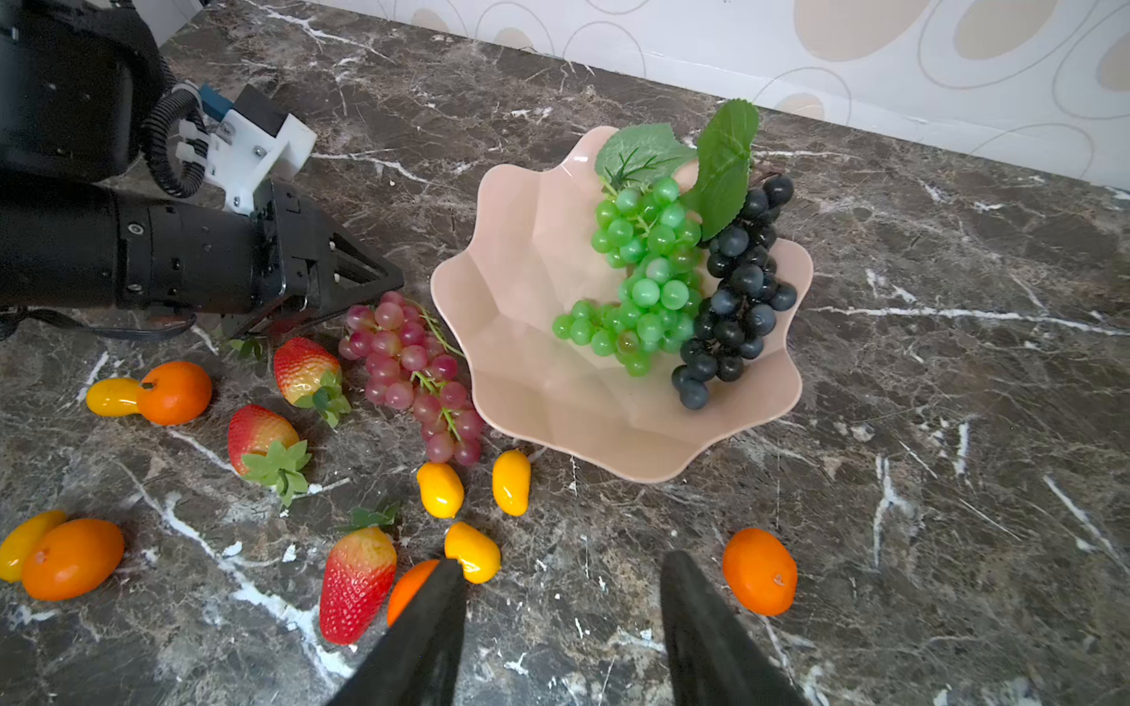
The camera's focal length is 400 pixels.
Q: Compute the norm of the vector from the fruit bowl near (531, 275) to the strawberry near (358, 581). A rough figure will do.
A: roughly 22 centimeters
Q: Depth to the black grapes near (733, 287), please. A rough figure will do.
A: roughly 25 centimeters
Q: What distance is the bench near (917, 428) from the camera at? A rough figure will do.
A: roughly 29 centimeters
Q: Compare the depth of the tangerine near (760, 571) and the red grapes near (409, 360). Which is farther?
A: the red grapes
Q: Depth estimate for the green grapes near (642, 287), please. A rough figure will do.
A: roughly 26 centimeters
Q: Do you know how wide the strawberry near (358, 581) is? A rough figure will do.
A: roughly 4 centimeters
